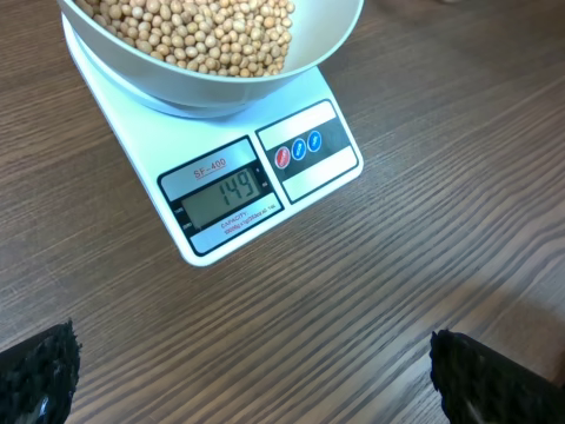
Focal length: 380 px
Is 0.4 m more than the distance from the fingertips to the display at pixel <236, 189>?

yes

how far do I still have to push forward to be even with the bowl at pixel <325, 18>
No need to be exact.

0.18 m

Is the bowl at pixel <325, 18> left or right of the gripper, and by how much? No need to be exact.

right: 0.04 m

From the camera's perspective on the wrist, up or down to point at the bowl at pixel <325, 18>?

up

